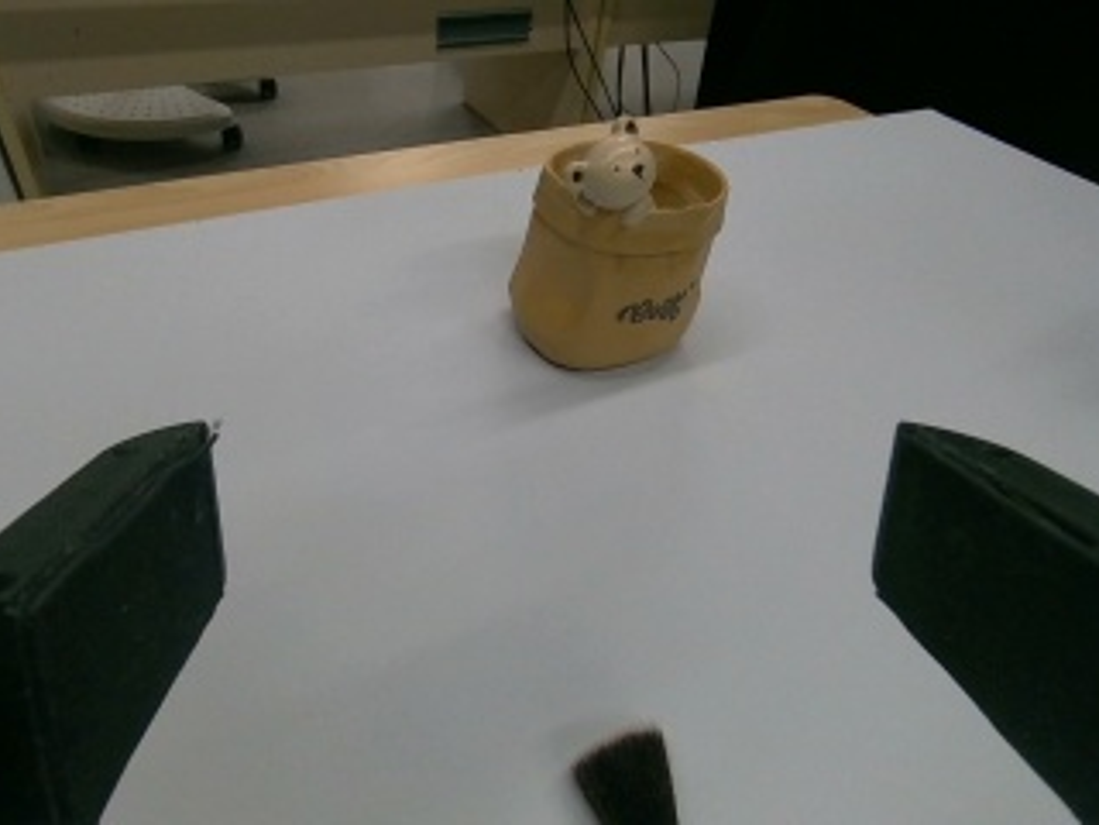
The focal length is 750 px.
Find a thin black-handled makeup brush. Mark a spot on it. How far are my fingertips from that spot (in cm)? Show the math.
Where the fingertips would meet: pixel (535, 461), depth ≈ 11.4 cm
Thin black-handled makeup brush: pixel (623, 775), depth ≈ 19.7 cm
Ahead = object depth − fingertip depth = 19.7 − 11.4 = 8.3 cm
Right of the fingertips ≈ 3.1 cm
Down from the fingertips ≈ 8.9 cm
Distance = √(ahead² + right² + down²) = √(8.3² + 3.1² + 8.9²) = 12.6 cm
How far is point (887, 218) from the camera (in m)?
0.465
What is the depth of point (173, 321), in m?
0.339
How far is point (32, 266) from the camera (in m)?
0.365
